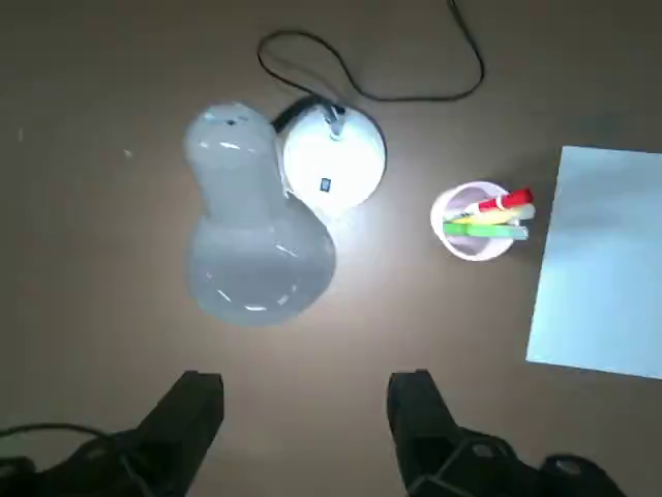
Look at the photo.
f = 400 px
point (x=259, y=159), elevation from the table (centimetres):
34
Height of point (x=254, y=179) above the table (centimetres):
33
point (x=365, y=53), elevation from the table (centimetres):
0
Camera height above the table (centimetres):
56
